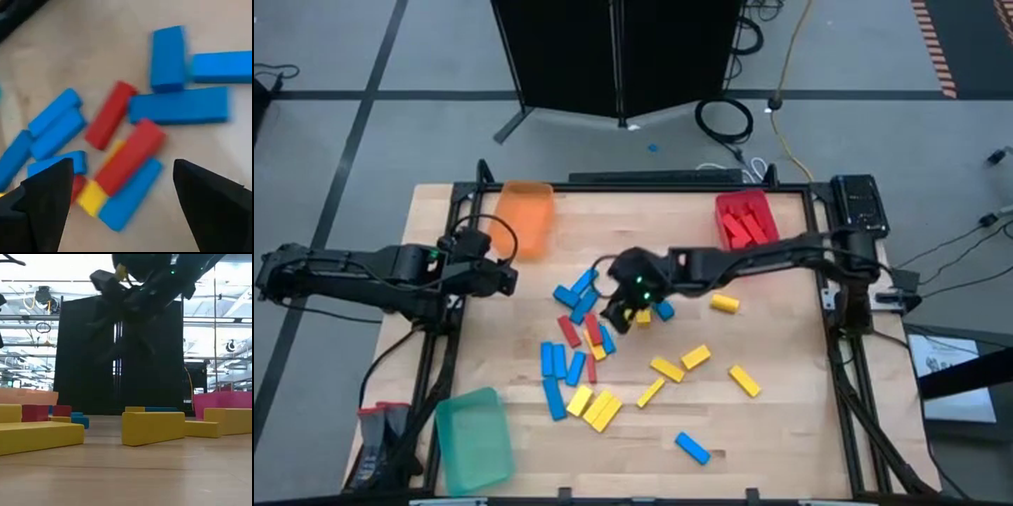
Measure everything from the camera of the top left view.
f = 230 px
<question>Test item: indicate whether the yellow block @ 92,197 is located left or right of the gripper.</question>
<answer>left</answer>
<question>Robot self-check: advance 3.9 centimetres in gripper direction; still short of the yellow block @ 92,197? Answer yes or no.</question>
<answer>yes</answer>
